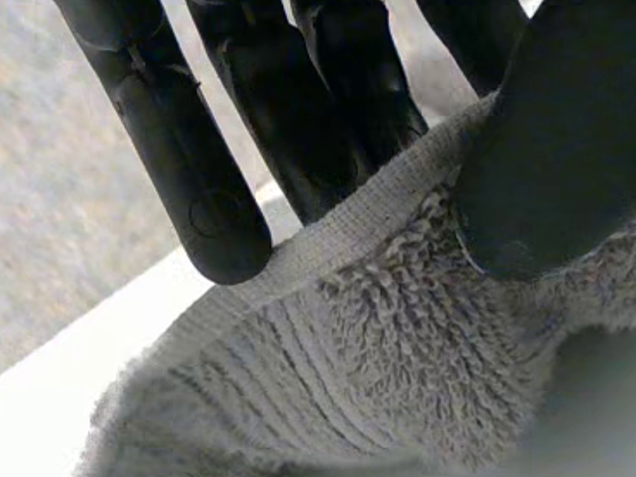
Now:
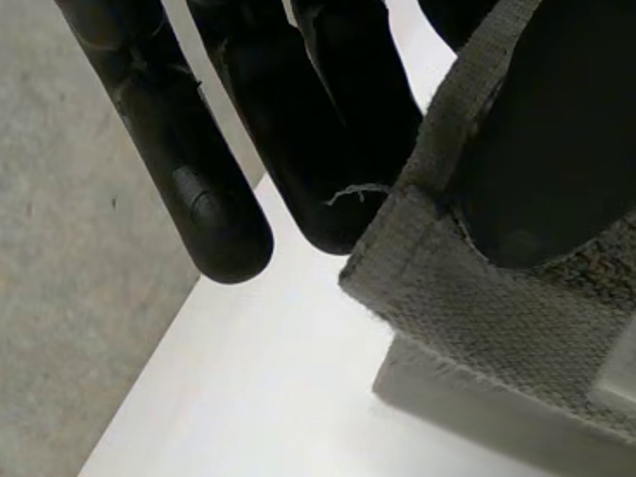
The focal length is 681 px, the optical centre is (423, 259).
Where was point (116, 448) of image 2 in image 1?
[35, 366]
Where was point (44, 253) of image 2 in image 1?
[56, 144]
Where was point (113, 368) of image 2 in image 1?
[77, 286]
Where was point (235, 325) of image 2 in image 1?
[188, 290]
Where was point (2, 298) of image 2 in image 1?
out of view
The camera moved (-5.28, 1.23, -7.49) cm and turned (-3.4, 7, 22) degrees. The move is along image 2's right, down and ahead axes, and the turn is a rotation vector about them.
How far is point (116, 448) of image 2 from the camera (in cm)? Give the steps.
Same point in image 1: (35, 366)
Lens distortion: small
With the camera's turn undone = (35, 366) rotated by (3.4, -7, -22) degrees = (-8, 494)
Parallax in x = -8 - 116 = -124 px
Pixels from centre = -8 - 423 = -431 px
Depth = (focal length * move right - pixels from centre * move ahead) / parallax = (681 * (-5.28) - (-431) * (-7.49)) / (-124) = (-3595.68 - 3228.19) / (-124) = -6823.87 / (-124) = 55.0 cm
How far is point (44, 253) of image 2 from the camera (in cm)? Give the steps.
Same point in image 1: (56, 144)
Lens distortion: small
With the camera's turn undone = (56, 144) rotated by (3.4, -7, -22) degrees = (-87, 268)
Parallax in x = -87 - 44 = -131 px
Pixels from centre = -87 - 423 = -510 px
Depth = (focal length * move right - pixels from centre * move ahead) / parallax = (681 * (-5.28) - (-510) * (-7.49)) / (-131) = (-3595.68 - 3819.9) / (-131) = -7415.58 / (-131) = 56.6 cm
